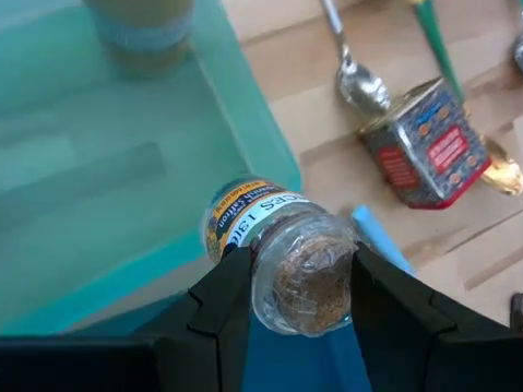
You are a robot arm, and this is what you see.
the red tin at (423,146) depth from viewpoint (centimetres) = 25.5
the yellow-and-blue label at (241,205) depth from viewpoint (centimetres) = 11.8
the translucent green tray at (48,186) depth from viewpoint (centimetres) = 22.9
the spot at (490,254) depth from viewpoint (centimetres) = 32.8
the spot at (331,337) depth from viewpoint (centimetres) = 28.1
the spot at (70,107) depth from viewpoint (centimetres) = 23.3
